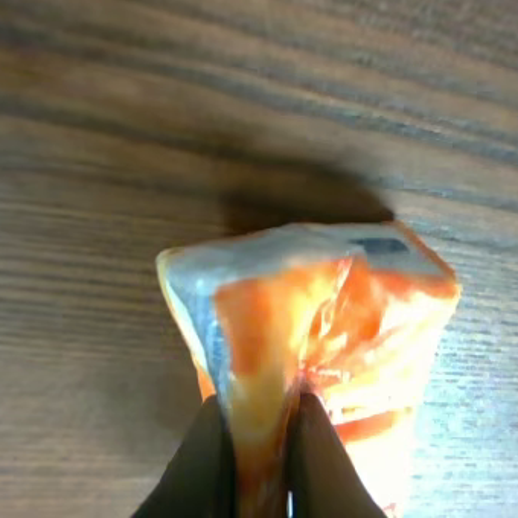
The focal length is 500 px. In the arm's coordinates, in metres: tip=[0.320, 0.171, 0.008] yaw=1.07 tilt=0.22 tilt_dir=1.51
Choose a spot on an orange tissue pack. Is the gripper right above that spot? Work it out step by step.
Orange tissue pack: at (313, 305)
Spot straight below the gripper: (252, 423)
Gap right in the image ~ 0.009 m
Gap up in the image ~ 0.027 m
Image right, in the arm's axes = (cos(yaw), sin(yaw)) = (cos(1.07), sin(1.07)) = (0.480, 0.877)
Image up, in the arm's axes = (-sin(yaw), cos(yaw)) = (-0.877, 0.480)
Move = gap right * image right + gap up * image up = 0.009 * (0.480, 0.877) + 0.027 * (-0.877, 0.480) = (-0.019, 0.021) m
Goal = tip + move = (0.320, 0.171) + (-0.019, 0.021) = (0.301, 0.192) m
Length of the move = sqrt((-0.019)**2 + 0.021**2) = 0.028 m
Lined up (within 0.02 m)? 0.028 >= 0.02, so no
